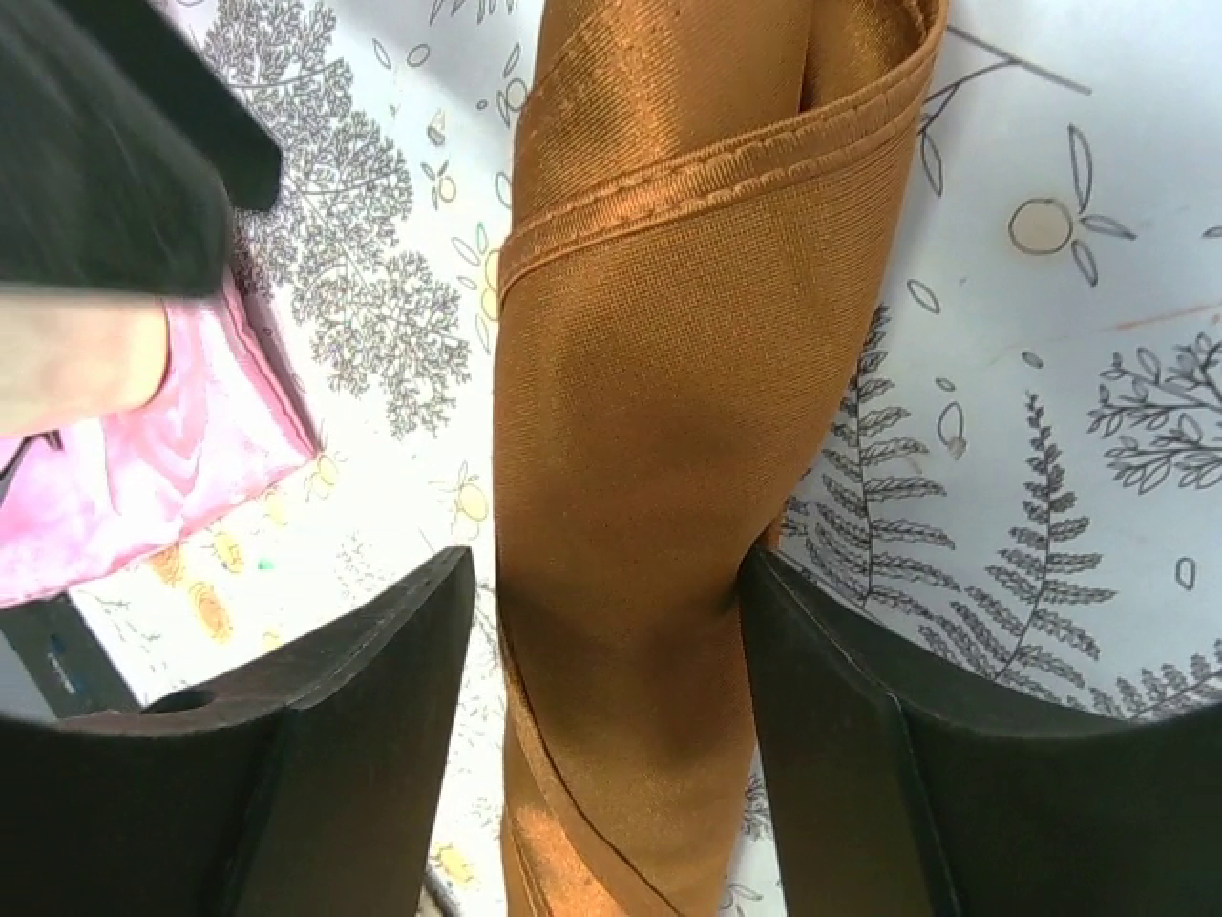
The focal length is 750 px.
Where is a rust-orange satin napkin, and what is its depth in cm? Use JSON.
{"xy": [711, 161], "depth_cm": 9.7}
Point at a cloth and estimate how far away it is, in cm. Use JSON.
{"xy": [138, 478], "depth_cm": 27.0}
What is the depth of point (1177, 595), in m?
0.115
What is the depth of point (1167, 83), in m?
0.100
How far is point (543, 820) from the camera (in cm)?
15.6
